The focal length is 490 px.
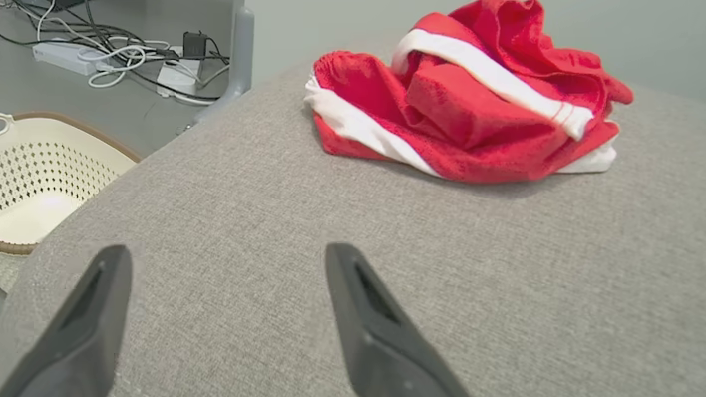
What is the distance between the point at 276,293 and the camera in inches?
8.63

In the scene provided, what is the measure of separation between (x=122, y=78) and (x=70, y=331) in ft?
3.91

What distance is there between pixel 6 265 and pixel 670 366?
1.796ft

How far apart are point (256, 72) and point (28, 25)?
0.82 metres

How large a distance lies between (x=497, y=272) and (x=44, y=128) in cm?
69.4

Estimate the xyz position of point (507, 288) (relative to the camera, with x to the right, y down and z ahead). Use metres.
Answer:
(0.067, 0.041, 0.236)

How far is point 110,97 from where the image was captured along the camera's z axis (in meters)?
1.03

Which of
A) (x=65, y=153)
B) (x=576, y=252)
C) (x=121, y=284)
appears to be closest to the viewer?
(x=121, y=284)

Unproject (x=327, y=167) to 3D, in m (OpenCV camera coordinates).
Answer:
(-0.016, -0.019, 0.295)

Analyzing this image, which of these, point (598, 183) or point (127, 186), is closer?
point (127, 186)

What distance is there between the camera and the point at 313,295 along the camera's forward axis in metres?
0.22

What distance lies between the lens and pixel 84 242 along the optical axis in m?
0.22

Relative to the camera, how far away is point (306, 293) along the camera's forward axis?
22.1 cm

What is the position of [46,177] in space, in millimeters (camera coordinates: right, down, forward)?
(-485, -37, 703)

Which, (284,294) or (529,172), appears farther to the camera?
(529,172)

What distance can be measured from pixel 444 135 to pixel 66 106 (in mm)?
968

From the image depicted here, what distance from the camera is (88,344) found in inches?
2.73

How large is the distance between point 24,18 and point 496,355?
1.61m

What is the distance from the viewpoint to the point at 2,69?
1.05m

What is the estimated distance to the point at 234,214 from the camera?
0.834 ft

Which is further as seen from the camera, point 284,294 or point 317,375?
point 284,294

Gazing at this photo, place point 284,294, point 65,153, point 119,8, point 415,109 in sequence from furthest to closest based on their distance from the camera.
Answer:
point 119,8 → point 65,153 → point 415,109 → point 284,294

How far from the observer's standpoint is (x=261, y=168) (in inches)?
11.44
